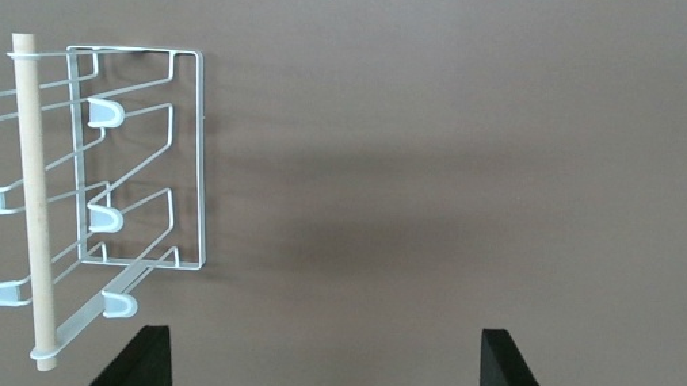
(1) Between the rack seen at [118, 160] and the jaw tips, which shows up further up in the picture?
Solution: The rack seen at [118, 160].
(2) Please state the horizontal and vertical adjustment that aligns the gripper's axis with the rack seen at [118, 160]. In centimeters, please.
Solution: Left by 24.1cm, then up by 0.7cm.
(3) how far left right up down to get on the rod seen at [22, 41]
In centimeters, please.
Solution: Left by 20.7cm, then up by 10.9cm.
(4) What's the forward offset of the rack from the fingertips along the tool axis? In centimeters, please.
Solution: 37.6cm.
